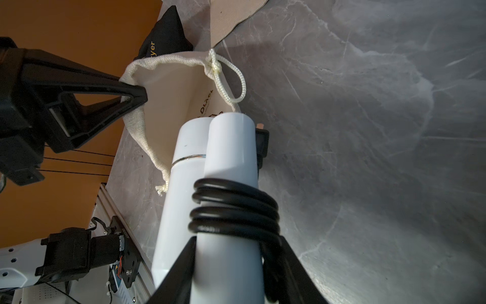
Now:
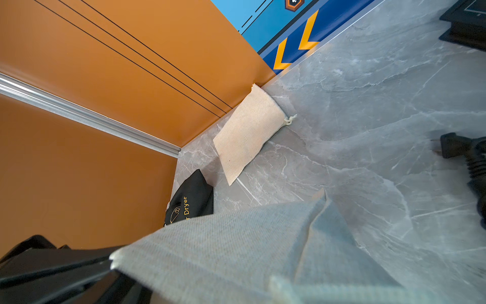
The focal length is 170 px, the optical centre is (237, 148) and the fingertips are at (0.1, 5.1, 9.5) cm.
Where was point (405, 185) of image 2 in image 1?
[450, 93]
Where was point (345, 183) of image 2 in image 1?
[359, 73]
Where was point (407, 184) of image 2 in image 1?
[452, 93]
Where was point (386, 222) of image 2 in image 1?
[382, 133]
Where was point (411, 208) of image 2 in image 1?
[433, 125]
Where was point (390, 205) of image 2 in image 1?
[403, 115]
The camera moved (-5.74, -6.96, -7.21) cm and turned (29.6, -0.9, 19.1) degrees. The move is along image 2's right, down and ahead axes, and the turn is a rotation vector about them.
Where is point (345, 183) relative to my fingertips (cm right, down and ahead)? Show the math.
Match in image 1: (359, 73)
Lens distortion: small, but non-square pixels can throw off triangulation
Depth by eye ≈ 28.4 cm
Right of the camera ≈ 18.0 cm
Down from the camera ≈ 5.4 cm
Offset = (right, down, depth) - fingertips = (18.0, 5.4, 28.4) - (0.1, 5.1, 9.5) = (17.9, 0.3, 18.9) cm
Between the fingers? no
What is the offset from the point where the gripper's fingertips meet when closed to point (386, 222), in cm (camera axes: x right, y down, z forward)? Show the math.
Match in image 1: (382, 133)
Lens distortion: small, but non-square pixels can throw off triangulation
Depth by eye ≈ 23.3 cm
Right of the camera ≈ 20.4 cm
Down from the camera ≈ 9.4 cm
Offset = (right, down, depth) - fingertips = (20.4, 9.4, 23.3) - (0.1, 5.1, 9.5) = (20.3, 4.3, 13.8) cm
Between the fingers? no
